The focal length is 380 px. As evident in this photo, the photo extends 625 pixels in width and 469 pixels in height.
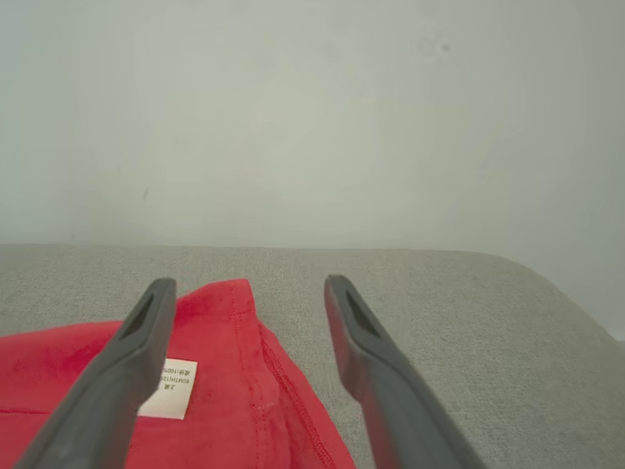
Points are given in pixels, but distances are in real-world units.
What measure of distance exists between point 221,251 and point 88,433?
1.142ft

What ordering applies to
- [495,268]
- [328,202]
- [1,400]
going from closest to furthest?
1. [1,400]
2. [495,268]
3. [328,202]

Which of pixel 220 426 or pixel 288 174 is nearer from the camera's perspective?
pixel 220 426

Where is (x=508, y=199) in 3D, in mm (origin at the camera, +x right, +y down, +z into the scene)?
(290, -50, 600)

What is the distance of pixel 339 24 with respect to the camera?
1.545 feet

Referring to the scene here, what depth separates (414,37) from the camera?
0.489 meters

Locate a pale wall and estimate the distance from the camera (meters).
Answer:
(264, 88), 0.486 meters

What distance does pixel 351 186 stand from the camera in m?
0.556

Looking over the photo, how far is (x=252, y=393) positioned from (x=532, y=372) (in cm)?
21.0

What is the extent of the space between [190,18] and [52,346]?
1.305ft

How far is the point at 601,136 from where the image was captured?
1.901 feet

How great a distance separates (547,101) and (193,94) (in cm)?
46.3

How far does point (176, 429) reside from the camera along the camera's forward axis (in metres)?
0.183

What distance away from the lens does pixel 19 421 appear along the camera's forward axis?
167 mm

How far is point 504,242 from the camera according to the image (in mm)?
631

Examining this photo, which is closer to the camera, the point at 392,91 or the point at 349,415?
the point at 349,415

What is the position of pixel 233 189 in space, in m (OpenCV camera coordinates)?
(-0.112, -0.065, 0.534)

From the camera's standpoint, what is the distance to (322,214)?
56.8 centimetres
